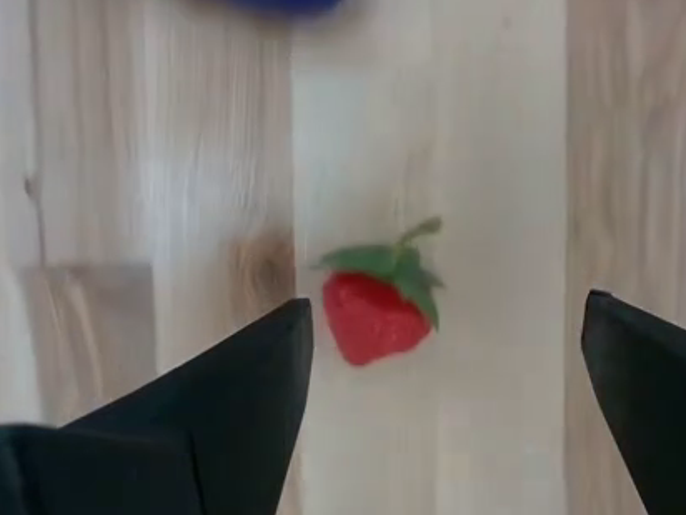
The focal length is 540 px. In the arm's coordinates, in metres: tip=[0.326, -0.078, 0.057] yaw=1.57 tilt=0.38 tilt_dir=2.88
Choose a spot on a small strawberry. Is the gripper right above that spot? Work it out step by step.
Small strawberry: pixel (377, 304)
Going straight down, the gripper lands at: (420, 299)
Offset right in the picture ≈ -0.012 m
Offset up in the picture ≈ -0.001 m
Picture right, in the arm's axes = (cos(yaw), sin(yaw)) = (cos(1.57), sin(1.57)) = (0.001, 1.000)
Picture up, in the arm's axes = (-sin(yaw), cos(yaw)) = (-1.000, 0.001)
Move = offset right × picture right + offset up × picture up = -0.012 × (0.001, 1.000) + (-0.001) × (-1.000, 0.001) = (0.001, -0.012) m
New position = tip + move = (0.326, -0.078) + (0.001, -0.012) = (0.327, -0.090) m
Length of the move = √(0.001² + (-0.012)²) = 0.012 m
Lined up (within 0.02 m)? 0.012 < 0.02, so yes
